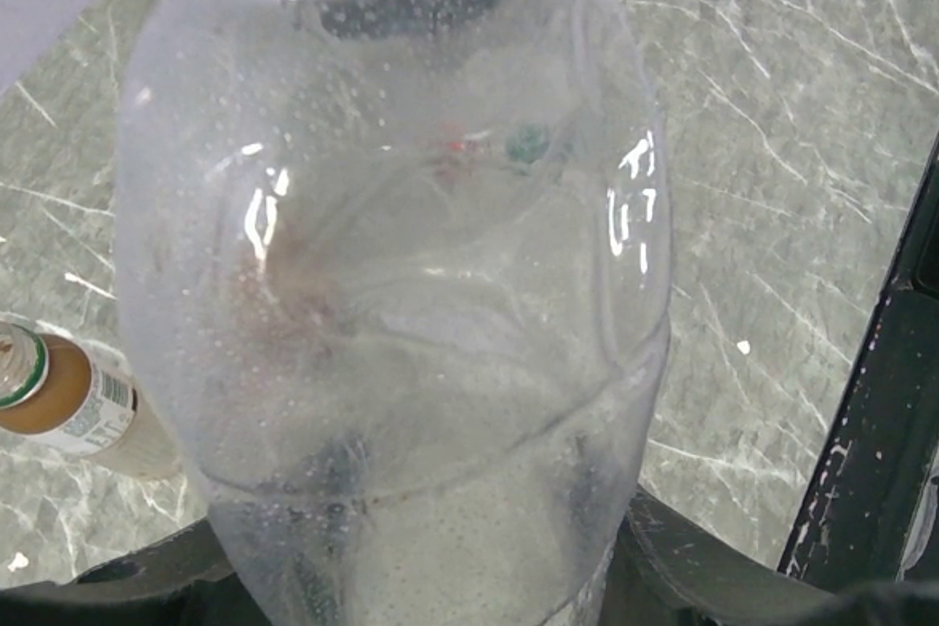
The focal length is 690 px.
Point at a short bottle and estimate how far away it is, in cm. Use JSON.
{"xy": [55, 396], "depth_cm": 33.5}
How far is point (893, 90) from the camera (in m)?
0.560
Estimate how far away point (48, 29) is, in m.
0.591
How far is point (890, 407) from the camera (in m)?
0.465
